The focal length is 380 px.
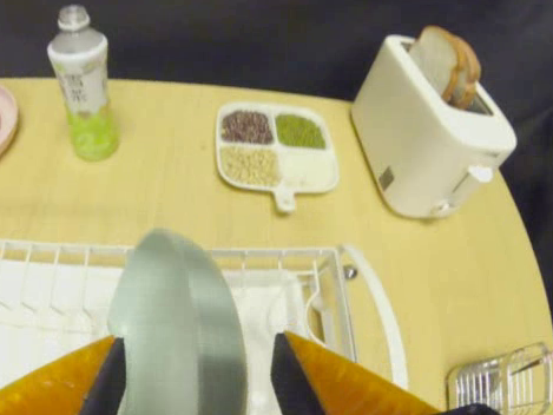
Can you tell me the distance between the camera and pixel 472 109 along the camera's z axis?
1.487 ft

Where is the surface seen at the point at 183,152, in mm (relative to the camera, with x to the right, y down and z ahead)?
(-123, -84, 492)

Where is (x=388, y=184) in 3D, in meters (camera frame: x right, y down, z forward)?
(0.154, -0.034, 0.502)

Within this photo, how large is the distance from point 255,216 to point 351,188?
6.22 inches

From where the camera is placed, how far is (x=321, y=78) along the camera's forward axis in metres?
0.693

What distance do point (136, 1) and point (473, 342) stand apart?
76.6 centimetres

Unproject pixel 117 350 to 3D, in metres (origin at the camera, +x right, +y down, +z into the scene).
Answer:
(-0.061, 0.068, 0.134)

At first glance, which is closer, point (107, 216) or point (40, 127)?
point (107, 216)

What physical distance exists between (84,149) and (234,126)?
0.697ft

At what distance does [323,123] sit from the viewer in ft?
1.916

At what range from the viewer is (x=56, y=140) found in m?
0.455

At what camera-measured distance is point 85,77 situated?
33.9 centimetres

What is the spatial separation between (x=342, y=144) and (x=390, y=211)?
0.148 metres

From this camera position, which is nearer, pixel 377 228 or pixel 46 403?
pixel 46 403

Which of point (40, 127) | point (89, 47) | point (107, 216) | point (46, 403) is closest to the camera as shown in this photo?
point (46, 403)

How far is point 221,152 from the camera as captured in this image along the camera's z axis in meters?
0.496

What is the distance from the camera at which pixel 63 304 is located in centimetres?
32.1

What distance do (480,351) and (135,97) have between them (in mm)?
656

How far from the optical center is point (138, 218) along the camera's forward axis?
1.353 feet

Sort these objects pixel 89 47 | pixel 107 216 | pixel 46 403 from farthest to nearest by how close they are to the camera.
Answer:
pixel 107 216 → pixel 89 47 → pixel 46 403

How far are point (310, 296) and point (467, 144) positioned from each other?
0.876ft

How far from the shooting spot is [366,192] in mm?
534

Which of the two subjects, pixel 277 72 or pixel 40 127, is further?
pixel 277 72
